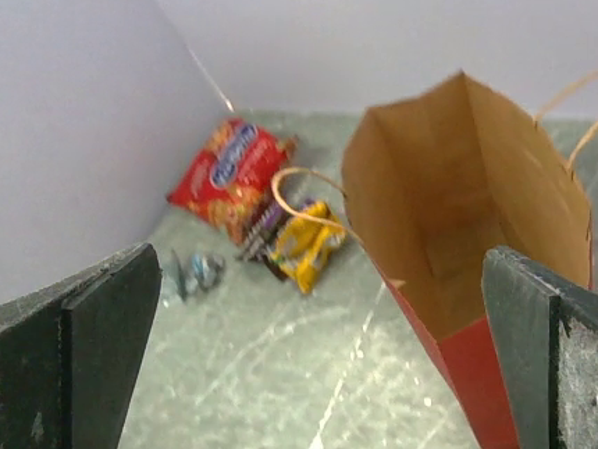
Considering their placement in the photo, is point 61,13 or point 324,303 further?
point 61,13

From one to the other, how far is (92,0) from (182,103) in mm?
260

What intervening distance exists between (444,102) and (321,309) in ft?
1.156

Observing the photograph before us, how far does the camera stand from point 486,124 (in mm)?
595

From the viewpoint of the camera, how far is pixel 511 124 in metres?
0.539

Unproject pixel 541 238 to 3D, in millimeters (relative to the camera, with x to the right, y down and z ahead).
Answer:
(262, 15, 574)

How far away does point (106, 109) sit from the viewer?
3.264ft

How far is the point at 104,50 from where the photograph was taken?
97.7 centimetres

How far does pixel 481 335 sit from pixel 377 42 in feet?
2.021

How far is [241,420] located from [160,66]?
2.248 ft

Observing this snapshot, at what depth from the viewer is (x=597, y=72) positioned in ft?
2.331

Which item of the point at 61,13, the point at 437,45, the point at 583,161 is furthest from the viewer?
the point at 61,13

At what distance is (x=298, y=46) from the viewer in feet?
3.196

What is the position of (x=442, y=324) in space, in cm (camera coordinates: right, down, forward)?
(17.7, 12.3, 66.8)

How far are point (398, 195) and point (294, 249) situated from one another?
22.6cm

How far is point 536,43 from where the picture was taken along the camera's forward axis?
736 millimetres

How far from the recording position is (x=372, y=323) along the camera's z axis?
0.745 metres

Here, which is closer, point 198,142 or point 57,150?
point 57,150

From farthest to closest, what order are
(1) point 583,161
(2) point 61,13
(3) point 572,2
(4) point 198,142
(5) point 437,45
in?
(4) point 198,142, (2) point 61,13, (5) point 437,45, (1) point 583,161, (3) point 572,2

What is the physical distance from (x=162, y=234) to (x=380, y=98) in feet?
1.582

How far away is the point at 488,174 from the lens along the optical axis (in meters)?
0.673

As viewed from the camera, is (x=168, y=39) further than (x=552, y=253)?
Yes

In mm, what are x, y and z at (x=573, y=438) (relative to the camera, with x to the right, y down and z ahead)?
(49, 38, 96)
